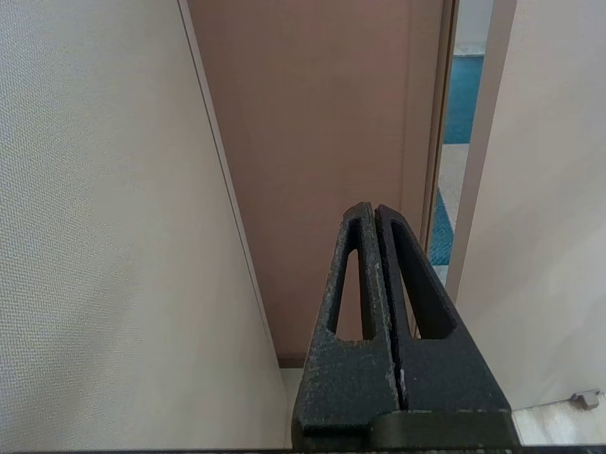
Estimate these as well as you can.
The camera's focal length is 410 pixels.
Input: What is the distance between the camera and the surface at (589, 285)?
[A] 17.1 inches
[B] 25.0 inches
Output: B
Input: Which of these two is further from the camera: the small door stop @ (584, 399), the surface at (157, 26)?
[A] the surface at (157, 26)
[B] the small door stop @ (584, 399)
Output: B
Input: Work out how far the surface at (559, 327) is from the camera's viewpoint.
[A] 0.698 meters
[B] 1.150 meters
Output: A
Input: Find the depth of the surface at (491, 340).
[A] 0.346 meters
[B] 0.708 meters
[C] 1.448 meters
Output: B
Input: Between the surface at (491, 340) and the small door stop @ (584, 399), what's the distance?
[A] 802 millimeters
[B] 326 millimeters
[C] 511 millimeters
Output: B
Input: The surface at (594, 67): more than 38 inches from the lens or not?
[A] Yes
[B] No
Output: B
